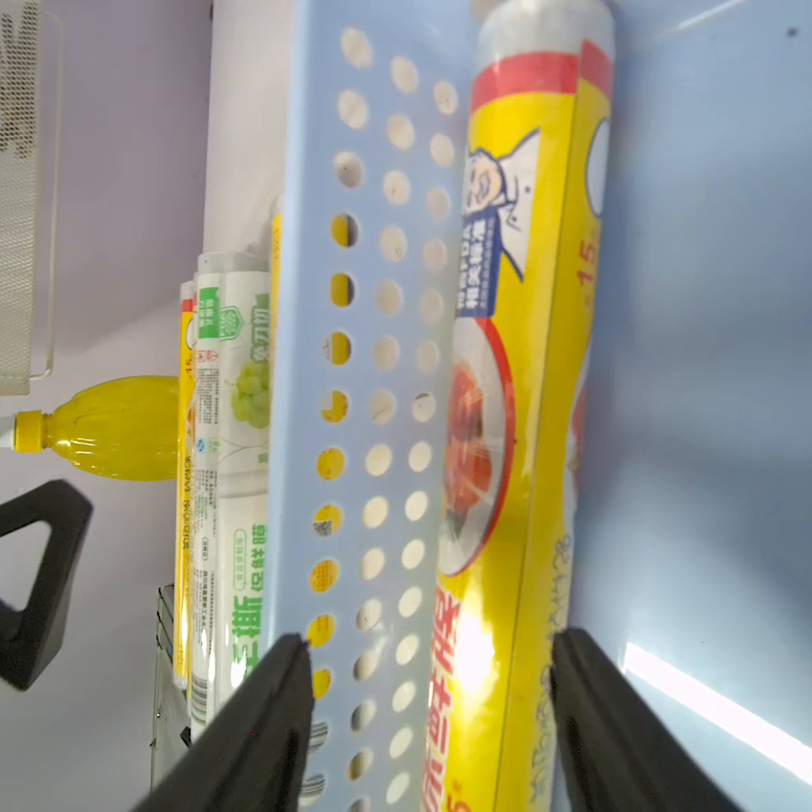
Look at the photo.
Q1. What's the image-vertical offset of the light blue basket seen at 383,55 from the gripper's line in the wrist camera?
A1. 11.2 cm up

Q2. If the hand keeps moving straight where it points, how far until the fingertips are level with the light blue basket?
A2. around 9.9 cm

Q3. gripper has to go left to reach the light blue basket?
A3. yes

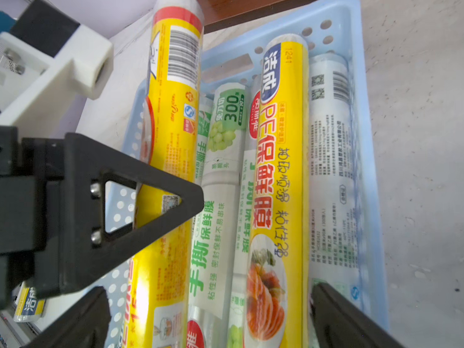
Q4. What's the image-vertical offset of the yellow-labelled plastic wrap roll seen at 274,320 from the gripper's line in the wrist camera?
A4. 4.0 cm down

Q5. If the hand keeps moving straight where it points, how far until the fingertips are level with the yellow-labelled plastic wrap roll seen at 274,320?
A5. around 1.4 cm

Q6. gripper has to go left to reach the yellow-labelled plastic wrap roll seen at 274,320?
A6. no

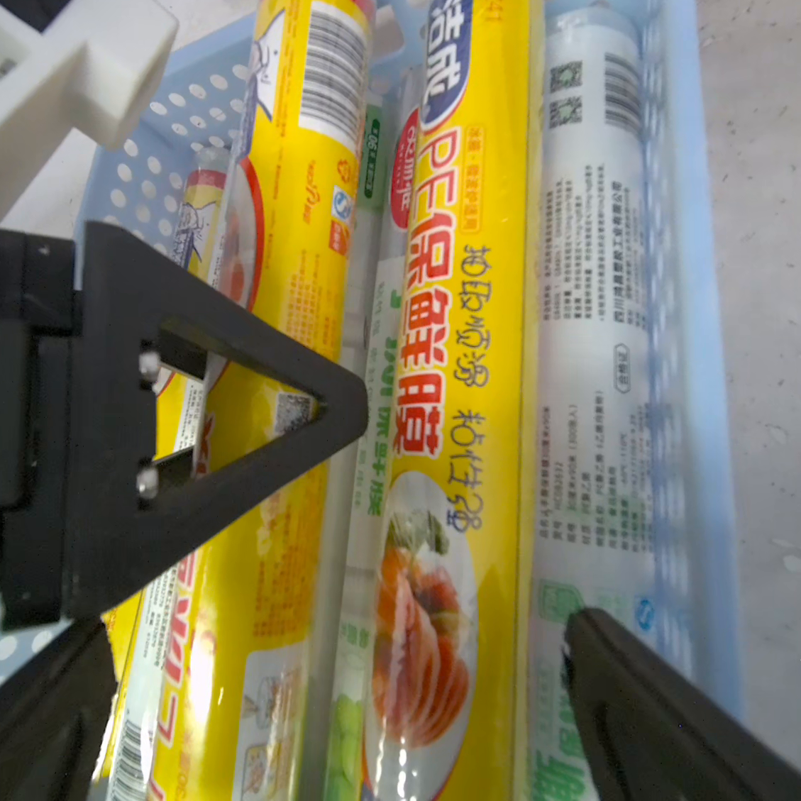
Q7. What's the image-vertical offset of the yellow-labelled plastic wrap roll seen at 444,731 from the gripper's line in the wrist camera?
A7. 2.7 cm down

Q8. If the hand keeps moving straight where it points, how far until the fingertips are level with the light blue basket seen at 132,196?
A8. around 21.3 cm

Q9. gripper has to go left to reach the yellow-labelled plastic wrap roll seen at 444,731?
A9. no

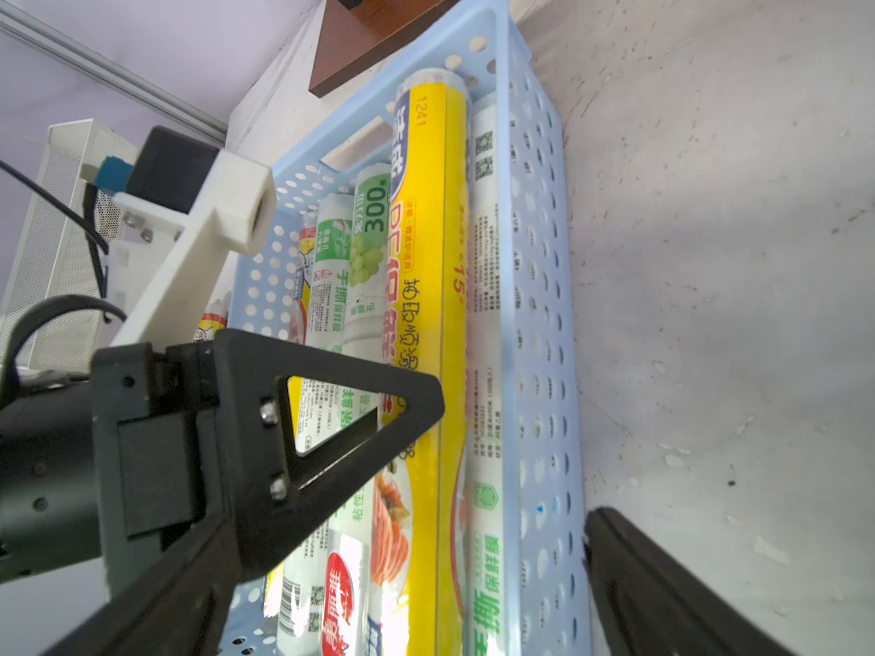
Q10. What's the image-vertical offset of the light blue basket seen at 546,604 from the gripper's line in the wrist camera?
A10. 5.5 cm down

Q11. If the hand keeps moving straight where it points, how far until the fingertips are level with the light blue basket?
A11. around 1.3 cm

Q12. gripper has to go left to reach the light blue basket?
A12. no

